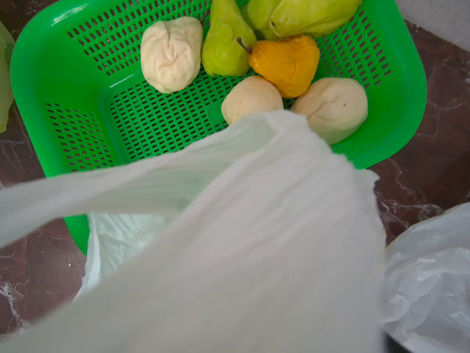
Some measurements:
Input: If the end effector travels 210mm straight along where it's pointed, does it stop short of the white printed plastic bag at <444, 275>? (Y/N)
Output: N
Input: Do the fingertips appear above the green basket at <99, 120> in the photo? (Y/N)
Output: N.
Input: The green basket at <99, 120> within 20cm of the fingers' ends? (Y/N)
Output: N
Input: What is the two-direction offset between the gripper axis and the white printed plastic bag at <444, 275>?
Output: The gripper should go 25.7cm to the right and 10.3cm down.
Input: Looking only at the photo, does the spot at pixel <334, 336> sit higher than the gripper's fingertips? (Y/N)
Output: N.
